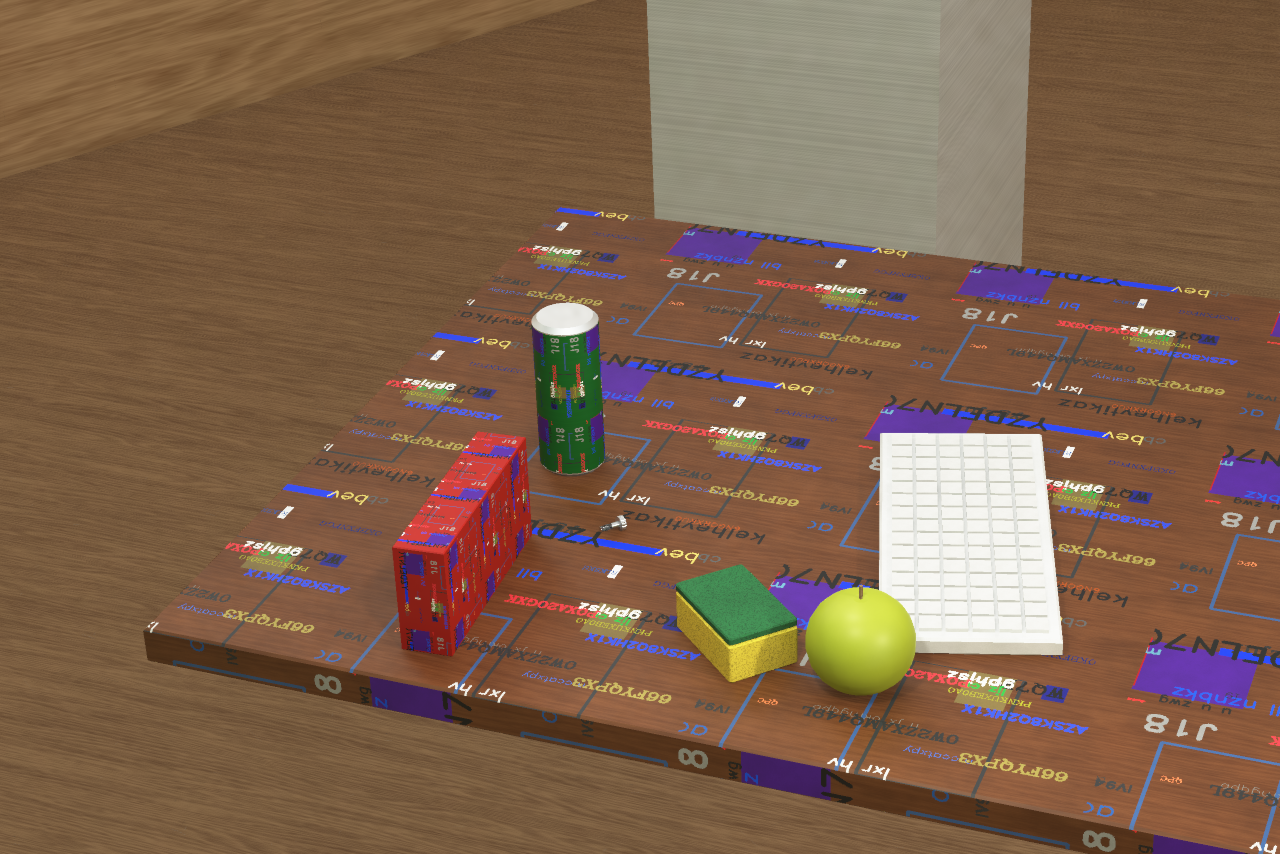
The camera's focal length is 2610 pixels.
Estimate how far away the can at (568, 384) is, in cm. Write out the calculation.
Actual span ≈ 14.2 cm
Edge pixels: (564, 303), (573, 476)
Apparent span = √((573 - 564)² + (476 - 303)²) = 173 px
Depth = focal length · actual span / apparent span = 2610 · 14.2 / 173 = 214.2 cm
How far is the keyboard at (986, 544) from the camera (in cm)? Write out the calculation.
Actual span ≈ 12.9 cm
Edge pixels: (879, 544), (1052, 544)
Apparent span = 1052 - 879 = 173 px
Depth = focal length · actual span / apparent span = 2610 · 12.9 / 173 = 194.6 cm
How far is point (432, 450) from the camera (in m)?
2.152
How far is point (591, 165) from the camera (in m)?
5.007
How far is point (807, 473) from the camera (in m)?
2.097
